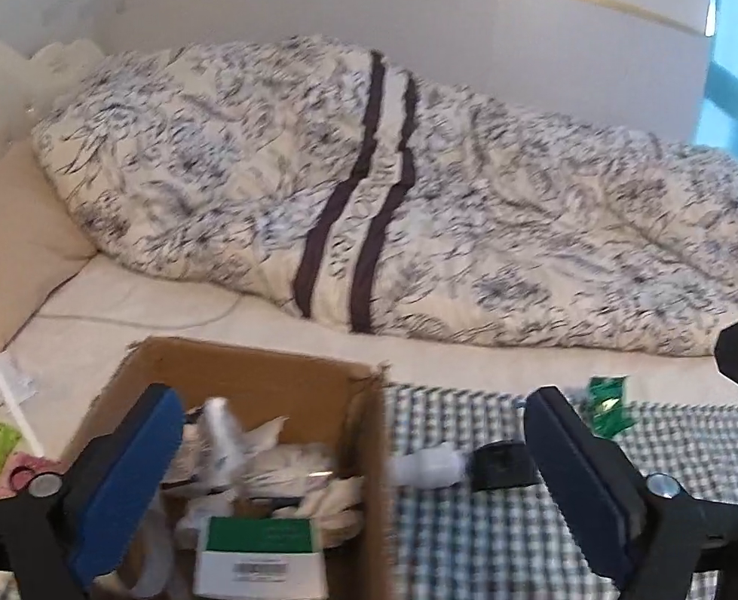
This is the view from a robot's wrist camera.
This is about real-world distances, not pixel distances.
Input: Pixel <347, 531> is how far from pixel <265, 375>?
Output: roughly 15.3 cm
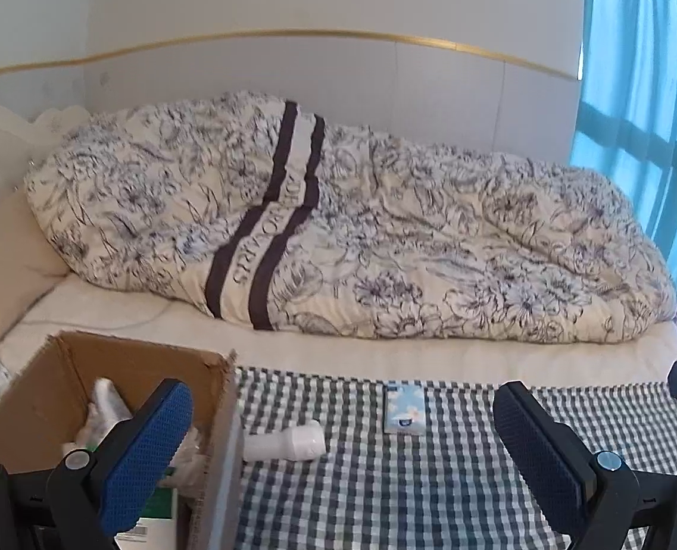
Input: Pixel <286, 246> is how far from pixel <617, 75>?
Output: roughly 148.4 cm
